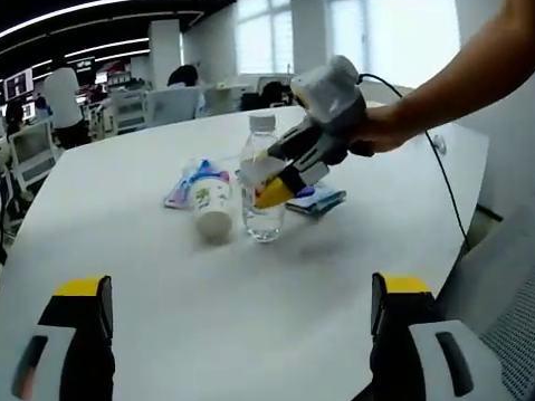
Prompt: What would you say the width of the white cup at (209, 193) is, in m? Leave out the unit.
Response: 0.056

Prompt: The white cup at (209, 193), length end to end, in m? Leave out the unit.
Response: 0.096

